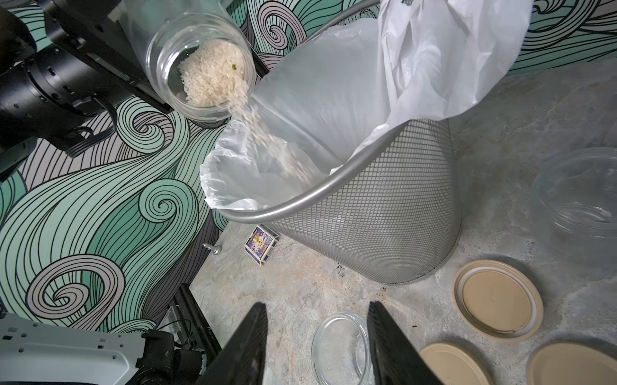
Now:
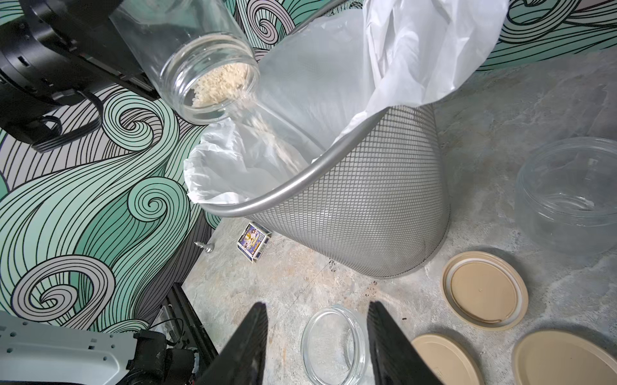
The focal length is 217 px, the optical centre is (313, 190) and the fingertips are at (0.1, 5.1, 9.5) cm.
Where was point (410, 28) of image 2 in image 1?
[432, 42]
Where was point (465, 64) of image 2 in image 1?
[487, 78]
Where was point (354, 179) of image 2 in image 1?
[372, 188]
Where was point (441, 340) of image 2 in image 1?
[453, 349]
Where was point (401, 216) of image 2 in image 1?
[414, 224]
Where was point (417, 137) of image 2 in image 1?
[432, 147]
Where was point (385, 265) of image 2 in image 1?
[396, 272]
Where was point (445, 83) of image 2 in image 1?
[467, 97]
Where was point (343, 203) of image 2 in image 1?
[359, 212]
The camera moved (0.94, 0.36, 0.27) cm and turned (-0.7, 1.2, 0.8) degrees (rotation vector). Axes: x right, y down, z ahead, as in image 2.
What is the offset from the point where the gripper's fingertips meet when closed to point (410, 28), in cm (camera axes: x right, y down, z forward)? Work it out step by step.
Same point in image 1: (432, 42)
Lens distortion: small, but non-square pixels can throw off triangulation
Depth: about 12.3 cm
Right of the camera: about 5.4 cm
Down from the camera: about -8.6 cm
Offset = (right, down, depth) - fingertips = (5.4, -8.6, 12.3) - (0.1, 5.1, 9.5) = (5.3, -13.7, 2.8) cm
Between the fingers? no
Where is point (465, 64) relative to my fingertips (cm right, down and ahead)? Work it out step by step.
Same point in image 1: (487, 78)
Lens distortion: small
Corrected for the turn = (487, 78) rotated by (0.7, -1.2, -0.8) degrees = (479, 74)
Disparity in x = 479 - 465 = 14 px
Pixels from centre = 479 - 313 = 166 px
Depth = (focal length * move right - pixels from centre * move ahead) / disparity = (217 * 0.94 - 166 * 0.27) / 14 = (203.98 - 44.82) / 14 = 159.16 / 14 = 11.4 cm
Right of the camera: about 8.0 cm
Down from the camera: about -6.2 cm
Offset = (right, down, depth) - fingertips = (8.0, -6.2, 11.4) - (0.1, 5.1, 9.5) = (7.9, -11.3, 1.9) cm
Between the fingers? no
